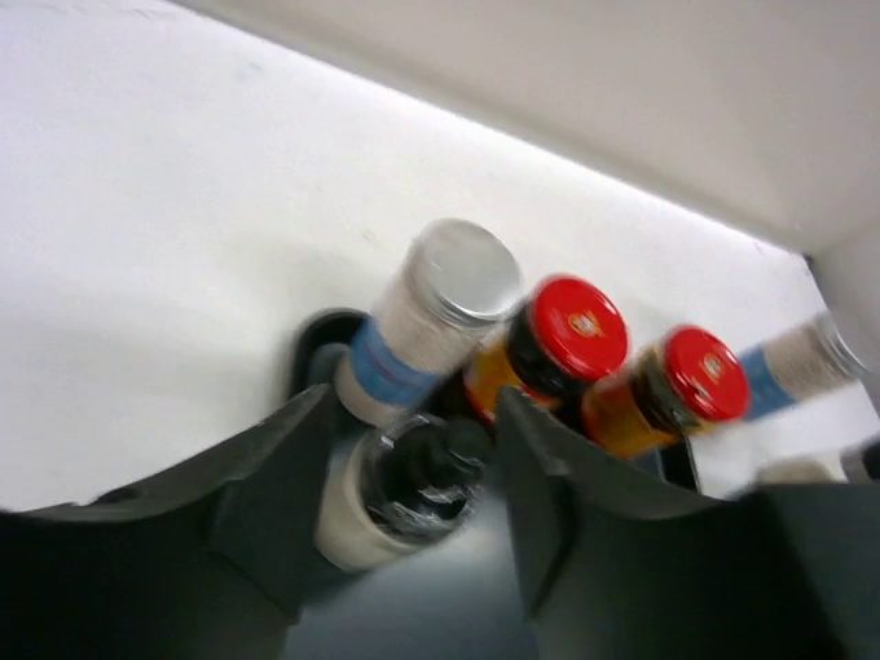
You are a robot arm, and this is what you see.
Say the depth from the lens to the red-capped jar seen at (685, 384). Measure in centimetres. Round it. 32 centimetres
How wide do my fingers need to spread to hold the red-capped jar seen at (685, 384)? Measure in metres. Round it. 0.06 metres
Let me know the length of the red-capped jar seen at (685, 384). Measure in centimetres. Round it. 11 centimetres
